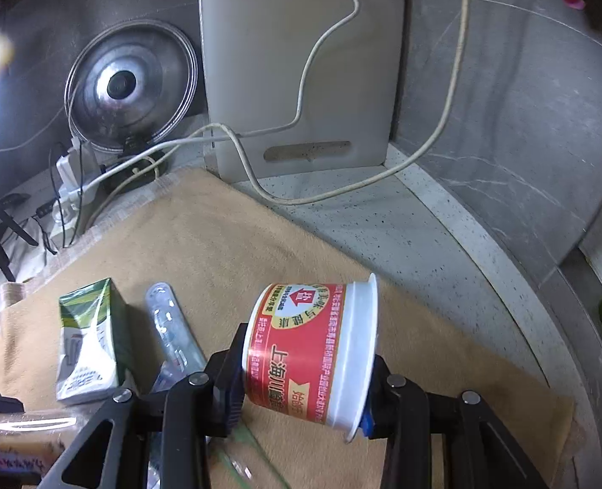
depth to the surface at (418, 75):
29.7 cm
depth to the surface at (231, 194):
31.8 cm
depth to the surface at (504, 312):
23.1 cm
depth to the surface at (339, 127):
36.4 cm
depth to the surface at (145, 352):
18.0 cm
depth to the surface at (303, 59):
27.4 cm
